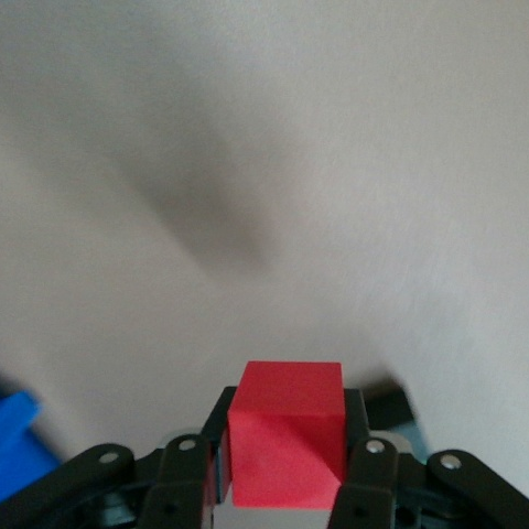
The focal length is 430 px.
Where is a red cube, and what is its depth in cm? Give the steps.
Position in the image: (287, 410)
Edges: (287, 363), (287, 507)
Apparent size = 507 - 363 = 144 px
Real size ~ 4.5 cm
Depth = focal length * real size / apparent size = 430 * 4.5 / 144 = 13.4 cm
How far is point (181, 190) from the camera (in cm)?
22.4
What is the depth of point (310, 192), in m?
0.227
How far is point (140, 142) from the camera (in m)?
0.215
